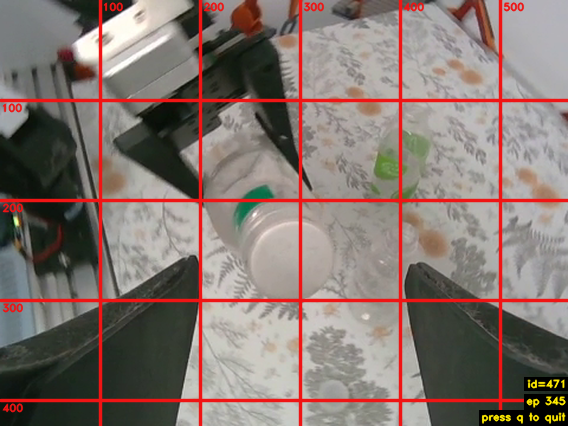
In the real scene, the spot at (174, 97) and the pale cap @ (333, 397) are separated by 33.9 cm, point to point.
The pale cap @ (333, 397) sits 47.3 cm from the camera.
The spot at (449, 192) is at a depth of 64.1 cm.
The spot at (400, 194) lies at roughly 58.8 cm from the camera.
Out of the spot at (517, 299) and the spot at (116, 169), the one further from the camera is the spot at (116, 169).
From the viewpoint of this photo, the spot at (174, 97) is 28.9 cm away.
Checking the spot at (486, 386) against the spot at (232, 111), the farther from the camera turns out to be the spot at (232, 111).
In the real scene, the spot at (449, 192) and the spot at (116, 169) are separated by 46.8 cm, point to point.
